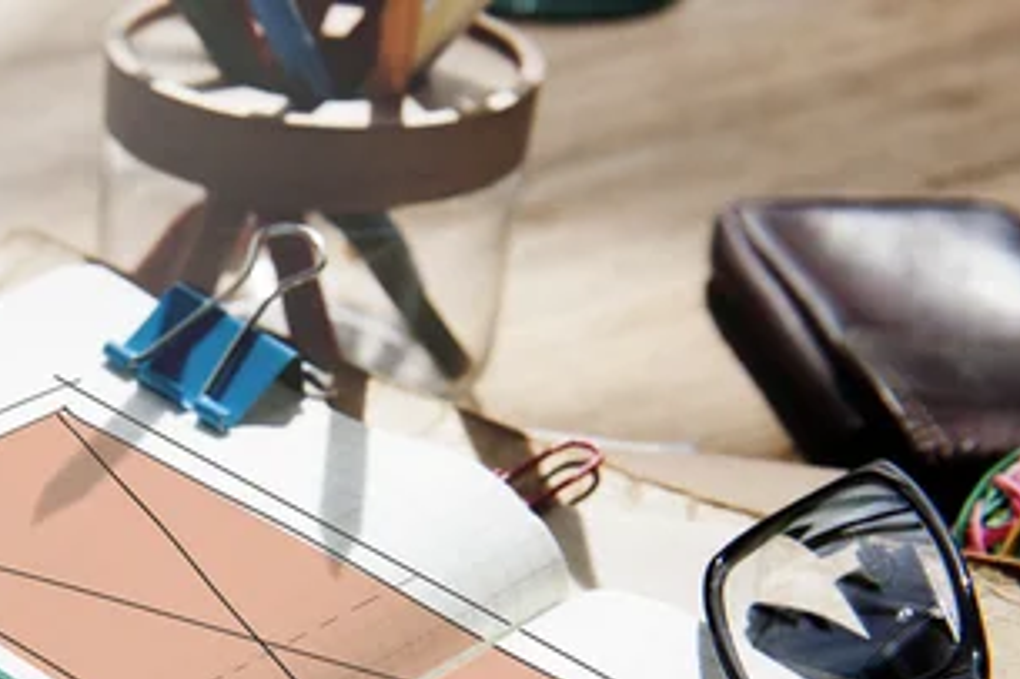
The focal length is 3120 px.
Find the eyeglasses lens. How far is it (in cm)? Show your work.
Position in the image: (844, 603)
Edge pixels: (740, 663), (938, 546)
Apparent size = √((938 − 740)² + (663 − 546)²) = 230 px
Real size ≈ 4.4 cm
Depth = focal length × real size ÷ apparent size = 3120 × 4.4 ÷ 230 = 59.7 cm
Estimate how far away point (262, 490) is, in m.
0.606
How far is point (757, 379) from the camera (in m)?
0.731
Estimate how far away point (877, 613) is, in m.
0.593
